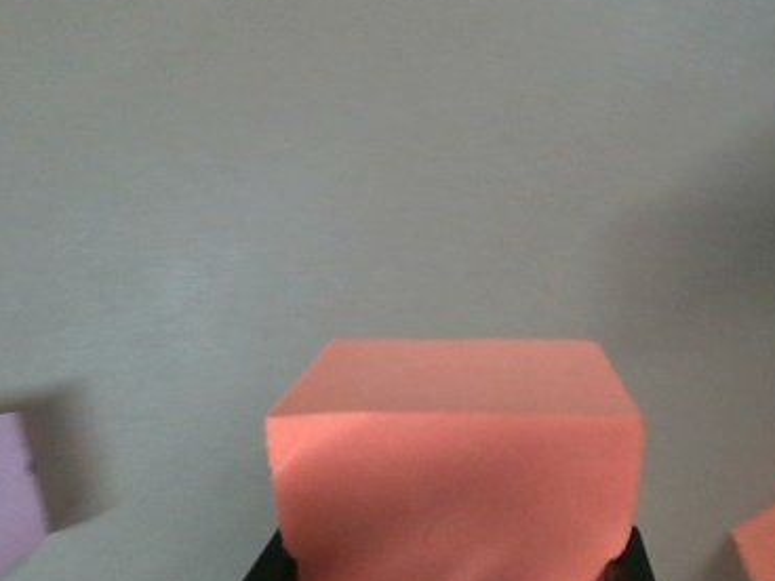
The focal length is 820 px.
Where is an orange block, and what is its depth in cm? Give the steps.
Position in the image: (458, 476)
Opposite edges: (285, 539), (626, 539)
Apparent span = 626 - 285 = 341 px
Actual span ≈ 5.7 cm
Distance from the camera = focal length * actual span / apparent span = 820 * 5.7 / 341 = 13.7 cm
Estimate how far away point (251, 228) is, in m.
0.355
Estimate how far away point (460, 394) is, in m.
0.143
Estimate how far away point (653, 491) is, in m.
0.360
